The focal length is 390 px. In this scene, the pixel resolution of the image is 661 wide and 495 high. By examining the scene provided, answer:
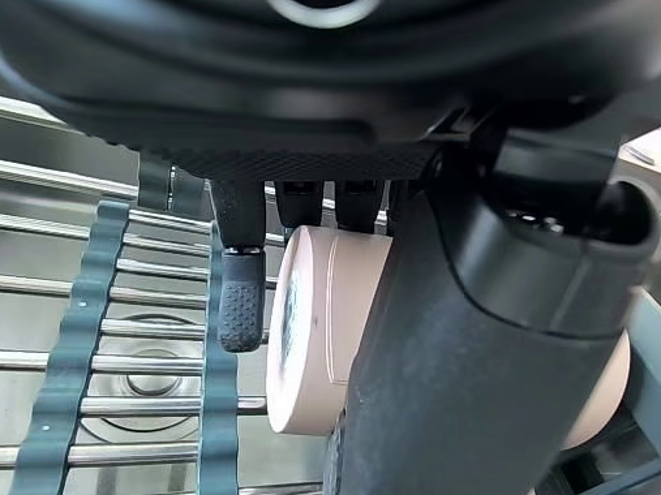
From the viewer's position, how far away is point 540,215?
0.207ft

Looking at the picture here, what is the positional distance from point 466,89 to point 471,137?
1.4 cm

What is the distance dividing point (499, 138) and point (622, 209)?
0.88 inches

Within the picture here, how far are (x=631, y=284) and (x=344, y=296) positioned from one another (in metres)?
0.070

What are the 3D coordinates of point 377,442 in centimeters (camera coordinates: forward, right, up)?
(8.4, 1.0, -4.1)

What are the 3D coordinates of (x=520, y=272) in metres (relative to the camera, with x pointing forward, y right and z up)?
(0.059, 0.029, -0.004)

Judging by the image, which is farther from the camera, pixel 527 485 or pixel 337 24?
pixel 527 485

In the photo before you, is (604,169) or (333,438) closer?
(604,169)

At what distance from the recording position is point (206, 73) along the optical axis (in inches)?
2.04

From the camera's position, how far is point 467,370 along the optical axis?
2.70 inches

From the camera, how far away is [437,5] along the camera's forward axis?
0.046m

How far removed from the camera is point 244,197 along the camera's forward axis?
0.131 metres

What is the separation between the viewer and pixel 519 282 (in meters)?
0.060

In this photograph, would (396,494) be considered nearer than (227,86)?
No

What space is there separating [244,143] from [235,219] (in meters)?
0.075

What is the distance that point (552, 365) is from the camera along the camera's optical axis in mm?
64

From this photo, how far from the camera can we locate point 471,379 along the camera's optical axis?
2.72 inches
